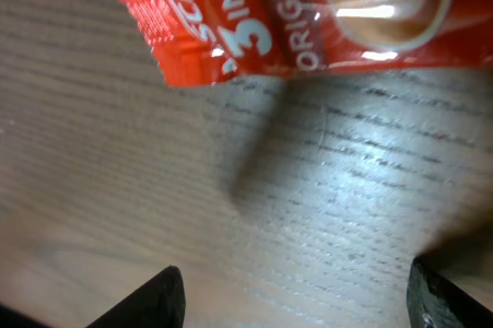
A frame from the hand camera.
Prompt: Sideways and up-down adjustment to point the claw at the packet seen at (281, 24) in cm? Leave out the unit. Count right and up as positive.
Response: [-0.1, 6.8]

